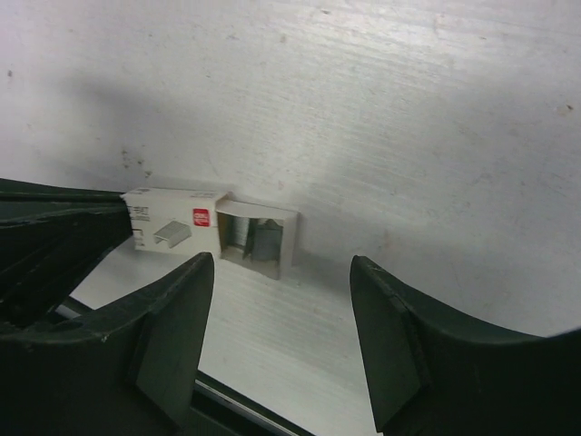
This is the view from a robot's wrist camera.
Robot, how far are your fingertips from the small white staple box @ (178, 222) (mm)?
It measures 58 mm.
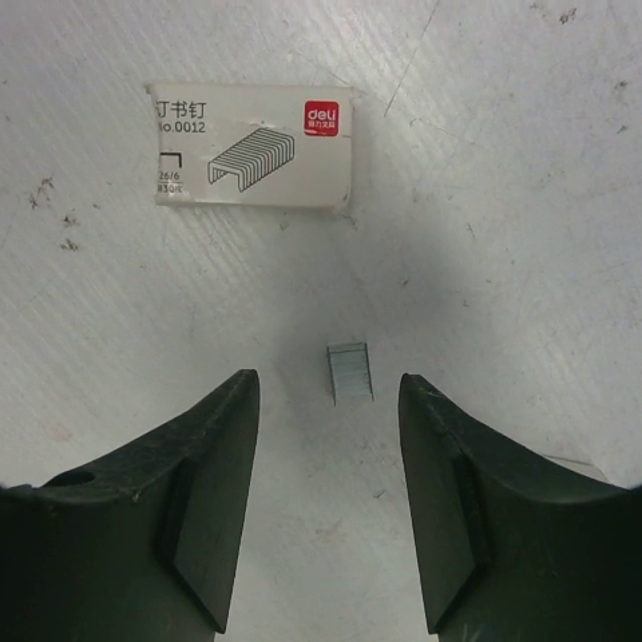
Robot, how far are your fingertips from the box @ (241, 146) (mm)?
It measures 68 mm.
